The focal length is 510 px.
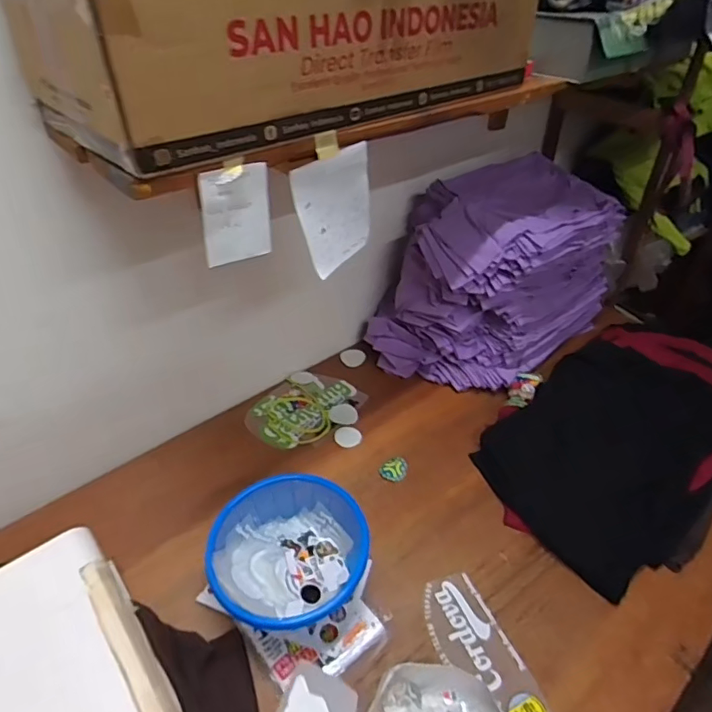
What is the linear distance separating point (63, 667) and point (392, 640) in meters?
0.446

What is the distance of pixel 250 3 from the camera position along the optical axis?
46.1cm

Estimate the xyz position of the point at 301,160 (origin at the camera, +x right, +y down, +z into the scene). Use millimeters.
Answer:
(-62, -226, 585)

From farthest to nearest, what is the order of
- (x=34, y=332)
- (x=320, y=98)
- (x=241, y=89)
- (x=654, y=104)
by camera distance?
(x=654, y=104)
(x=34, y=332)
(x=320, y=98)
(x=241, y=89)

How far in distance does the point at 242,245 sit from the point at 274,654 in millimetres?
604

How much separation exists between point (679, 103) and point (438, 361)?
0.783 m

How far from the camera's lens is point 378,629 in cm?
80.7

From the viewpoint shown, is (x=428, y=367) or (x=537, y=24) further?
(x=428, y=367)

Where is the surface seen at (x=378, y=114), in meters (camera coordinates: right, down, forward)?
(0.028, -0.298, 0.620)

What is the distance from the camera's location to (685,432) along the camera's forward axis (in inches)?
41.80

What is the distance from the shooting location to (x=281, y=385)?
3.963 feet

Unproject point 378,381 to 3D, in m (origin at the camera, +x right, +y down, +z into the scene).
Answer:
(0.054, 0.060, 1.244)

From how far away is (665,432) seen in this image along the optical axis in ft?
3.610

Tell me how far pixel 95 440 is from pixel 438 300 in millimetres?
741

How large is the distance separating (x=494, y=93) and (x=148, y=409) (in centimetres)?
88.3

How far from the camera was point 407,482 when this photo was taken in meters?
1.016

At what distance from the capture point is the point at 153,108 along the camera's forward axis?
450mm

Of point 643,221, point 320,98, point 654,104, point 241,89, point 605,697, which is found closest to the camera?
point 241,89

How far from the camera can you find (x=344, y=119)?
1.932 feet

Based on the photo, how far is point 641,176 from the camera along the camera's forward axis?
4.527 feet

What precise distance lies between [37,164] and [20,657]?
67.4 centimetres

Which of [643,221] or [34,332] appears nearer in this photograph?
[34,332]

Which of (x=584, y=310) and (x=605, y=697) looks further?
(x=584, y=310)
